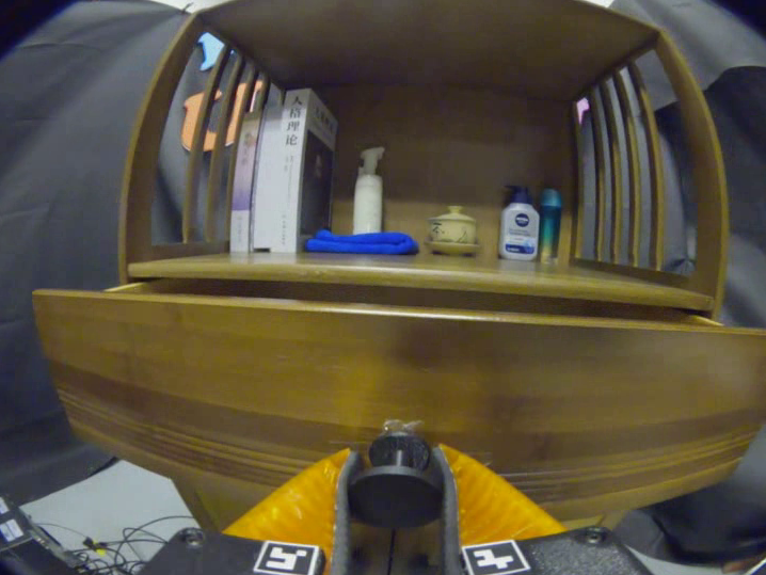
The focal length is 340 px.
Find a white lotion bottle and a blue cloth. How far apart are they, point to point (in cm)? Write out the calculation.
White lotion bottle: at (369, 181), depth ≈ 50.1 cm
Blue cloth: at (387, 242), depth ≈ 42.9 cm
Gap across the image ≈ 13.9 cm
Depth gap = 50.1 - 42.9 = 7.2 cm
Distance = sqrt(gap across the image^2 + depth gap^2) = sqrt(13.9^2 + 7.2^2) = 15.7 cm
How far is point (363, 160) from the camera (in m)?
0.530
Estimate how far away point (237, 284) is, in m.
0.252
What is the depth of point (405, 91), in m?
0.494
